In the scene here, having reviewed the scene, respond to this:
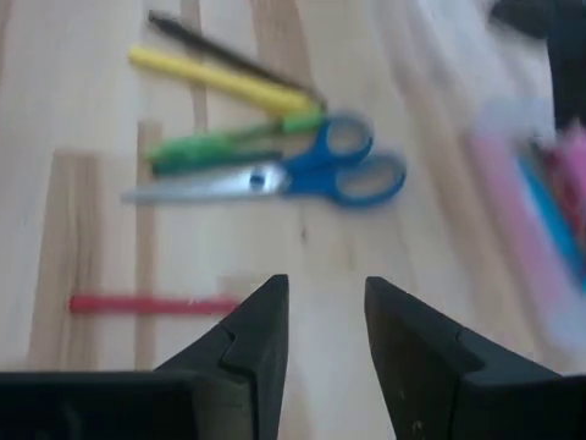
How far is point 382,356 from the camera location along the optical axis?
9.0 centimetres

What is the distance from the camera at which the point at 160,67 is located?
0.874 feet

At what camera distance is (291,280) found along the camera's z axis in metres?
0.234

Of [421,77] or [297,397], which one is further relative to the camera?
[421,77]

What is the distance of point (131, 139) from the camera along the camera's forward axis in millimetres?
237

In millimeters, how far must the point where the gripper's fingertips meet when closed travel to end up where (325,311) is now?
129

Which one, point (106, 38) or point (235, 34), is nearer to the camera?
point (106, 38)

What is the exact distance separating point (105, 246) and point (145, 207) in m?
0.031

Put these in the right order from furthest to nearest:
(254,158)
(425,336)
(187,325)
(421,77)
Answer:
(421,77) > (254,158) > (187,325) > (425,336)

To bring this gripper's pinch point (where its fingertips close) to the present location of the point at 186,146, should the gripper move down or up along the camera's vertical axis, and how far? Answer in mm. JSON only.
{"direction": "up", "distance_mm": 64}

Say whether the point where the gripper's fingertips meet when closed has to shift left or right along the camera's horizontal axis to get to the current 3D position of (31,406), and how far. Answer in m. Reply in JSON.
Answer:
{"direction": "left", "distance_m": 0.033}

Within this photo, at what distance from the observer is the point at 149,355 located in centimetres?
18.8

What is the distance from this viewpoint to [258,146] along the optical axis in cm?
27.0

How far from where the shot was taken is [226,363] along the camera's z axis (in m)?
0.060

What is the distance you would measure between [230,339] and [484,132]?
0.338 metres

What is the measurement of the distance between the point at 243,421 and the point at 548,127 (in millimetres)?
438

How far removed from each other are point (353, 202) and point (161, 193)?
0.123 m

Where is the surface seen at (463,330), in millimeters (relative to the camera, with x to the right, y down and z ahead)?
(31, 20, 73)

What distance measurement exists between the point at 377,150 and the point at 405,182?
0.109 ft

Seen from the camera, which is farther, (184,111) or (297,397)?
(184,111)

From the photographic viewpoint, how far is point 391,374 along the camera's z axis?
0.086 metres

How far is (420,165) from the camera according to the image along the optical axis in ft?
1.063

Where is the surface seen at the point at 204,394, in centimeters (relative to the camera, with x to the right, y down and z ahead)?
(-0.8, 1.6, 3.5)

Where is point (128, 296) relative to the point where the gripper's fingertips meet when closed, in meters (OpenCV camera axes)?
(-0.091, 0.019, 0.085)

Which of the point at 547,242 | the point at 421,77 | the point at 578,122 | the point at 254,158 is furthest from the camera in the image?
the point at 421,77

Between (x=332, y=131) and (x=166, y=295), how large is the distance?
172mm

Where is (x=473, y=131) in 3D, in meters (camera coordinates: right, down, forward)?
(0.161, -0.079, 0.354)
